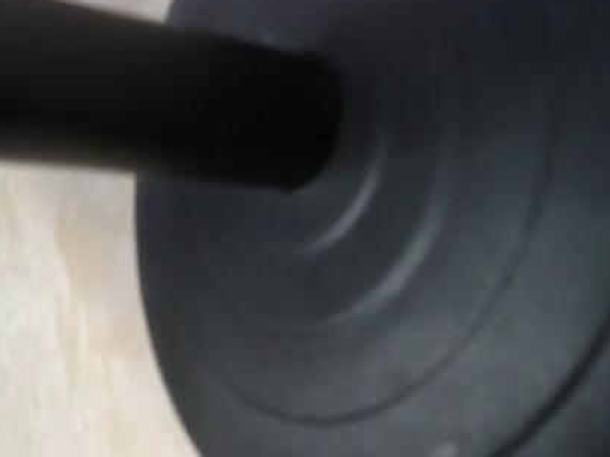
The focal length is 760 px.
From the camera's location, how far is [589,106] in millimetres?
63

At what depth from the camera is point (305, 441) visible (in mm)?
87

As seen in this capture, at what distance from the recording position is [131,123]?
2.65 inches

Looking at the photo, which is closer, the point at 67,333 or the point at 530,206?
the point at 530,206

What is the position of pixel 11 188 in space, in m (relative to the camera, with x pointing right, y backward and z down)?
(-0.096, -0.239, -0.013)

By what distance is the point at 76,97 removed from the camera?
6.3 centimetres

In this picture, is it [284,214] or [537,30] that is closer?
[537,30]

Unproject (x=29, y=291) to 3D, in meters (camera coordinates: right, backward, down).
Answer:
(-0.082, -0.218, 0.019)

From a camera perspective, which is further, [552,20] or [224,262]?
[224,262]

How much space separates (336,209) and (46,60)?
0.037m

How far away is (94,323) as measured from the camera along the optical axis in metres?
0.180

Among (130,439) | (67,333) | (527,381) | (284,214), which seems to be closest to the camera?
(527,381)

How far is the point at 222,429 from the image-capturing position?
101mm

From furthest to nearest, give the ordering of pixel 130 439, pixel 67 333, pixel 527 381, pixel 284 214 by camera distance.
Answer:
pixel 67 333 > pixel 130 439 > pixel 284 214 > pixel 527 381

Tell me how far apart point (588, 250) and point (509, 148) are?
0.012 meters

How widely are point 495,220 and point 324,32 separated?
33 millimetres

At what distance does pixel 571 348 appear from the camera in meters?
0.062

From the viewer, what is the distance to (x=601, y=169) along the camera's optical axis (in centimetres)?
6.2

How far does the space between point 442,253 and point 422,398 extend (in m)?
0.014

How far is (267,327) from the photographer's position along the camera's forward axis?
0.093 meters

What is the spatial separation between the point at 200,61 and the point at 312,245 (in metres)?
0.026

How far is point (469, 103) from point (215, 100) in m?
0.024

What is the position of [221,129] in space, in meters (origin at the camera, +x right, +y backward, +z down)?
(-0.008, -0.074, -0.010)
